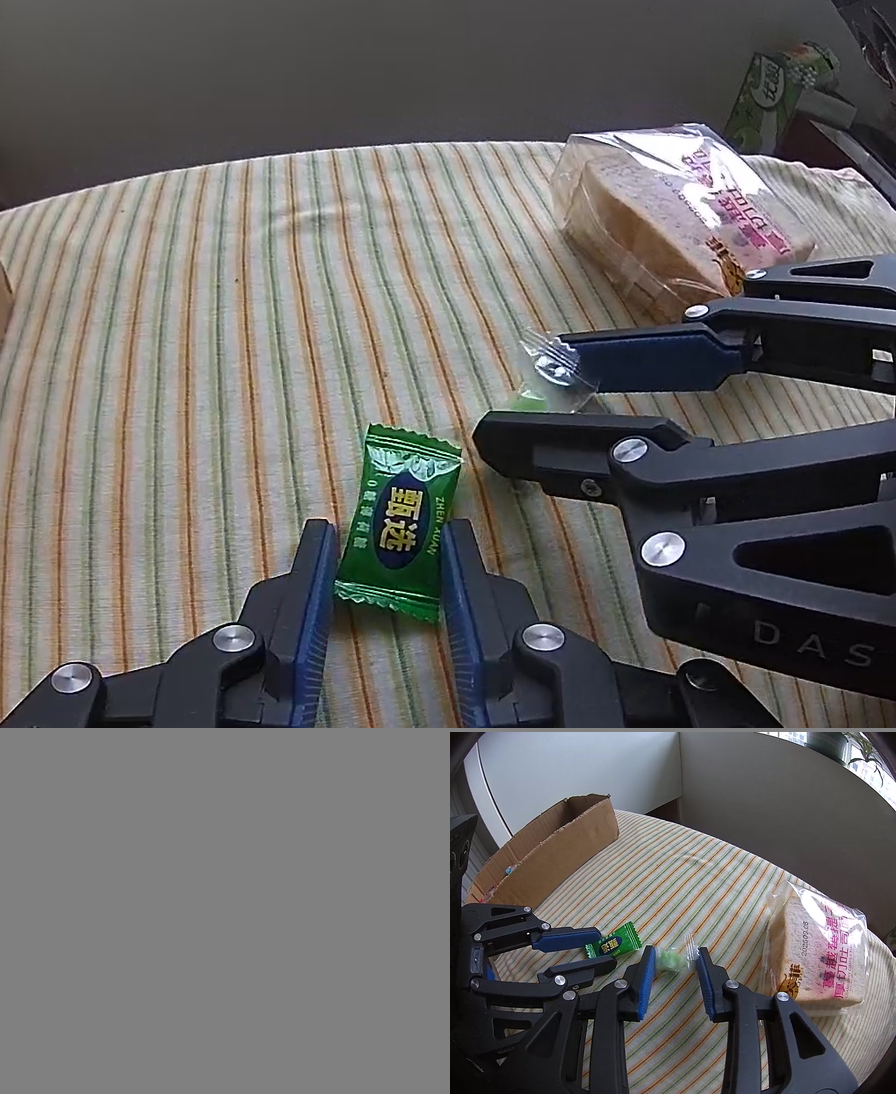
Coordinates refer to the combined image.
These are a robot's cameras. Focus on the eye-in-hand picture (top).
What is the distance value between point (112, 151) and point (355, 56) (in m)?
0.318

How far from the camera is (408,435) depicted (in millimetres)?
136

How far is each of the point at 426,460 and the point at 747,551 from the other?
0.083m

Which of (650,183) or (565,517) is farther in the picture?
(650,183)

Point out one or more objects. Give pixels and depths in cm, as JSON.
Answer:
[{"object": "green candy packet", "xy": [398, 525], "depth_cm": 12.0}, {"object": "green carton", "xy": [772, 87], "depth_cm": 66.9}]

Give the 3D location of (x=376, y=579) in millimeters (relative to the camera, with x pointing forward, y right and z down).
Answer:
(114, -15, 48)

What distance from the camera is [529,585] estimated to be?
12.3 cm

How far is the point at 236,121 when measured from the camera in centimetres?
57.3

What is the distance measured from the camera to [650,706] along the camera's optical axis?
64 mm

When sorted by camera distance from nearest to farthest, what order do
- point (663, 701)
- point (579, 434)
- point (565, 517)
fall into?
point (663, 701)
point (579, 434)
point (565, 517)

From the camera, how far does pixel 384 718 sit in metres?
0.097

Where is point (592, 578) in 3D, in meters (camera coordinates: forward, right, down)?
(0.126, 0.038, 0.053)

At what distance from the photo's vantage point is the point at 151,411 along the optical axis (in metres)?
0.134

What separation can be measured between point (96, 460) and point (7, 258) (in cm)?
11.7

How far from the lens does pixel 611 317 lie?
0.611 feet

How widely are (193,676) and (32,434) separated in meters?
0.107

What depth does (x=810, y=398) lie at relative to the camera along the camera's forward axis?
180mm

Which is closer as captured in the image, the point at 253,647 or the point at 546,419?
the point at 253,647
